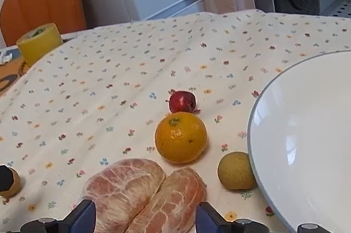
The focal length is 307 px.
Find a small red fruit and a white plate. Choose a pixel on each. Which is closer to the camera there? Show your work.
Small red fruit: pixel (182, 101), depth ≈ 26.4 cm
White plate: pixel (300, 126), depth ≈ 20.1 cm
Comparison: 20.1 < 26.4
Closer: white plate
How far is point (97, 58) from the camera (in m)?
0.440
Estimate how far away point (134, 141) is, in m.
0.269
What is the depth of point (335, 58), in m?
0.216
